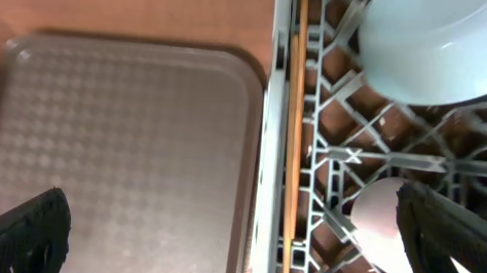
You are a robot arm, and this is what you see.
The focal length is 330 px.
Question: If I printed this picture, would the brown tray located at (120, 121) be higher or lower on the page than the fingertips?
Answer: higher

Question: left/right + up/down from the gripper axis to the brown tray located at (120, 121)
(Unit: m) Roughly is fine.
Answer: 0.11 to the left, 0.10 down

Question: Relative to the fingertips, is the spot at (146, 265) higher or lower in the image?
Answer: lower

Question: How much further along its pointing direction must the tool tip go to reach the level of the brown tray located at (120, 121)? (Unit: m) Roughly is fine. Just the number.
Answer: 0.23

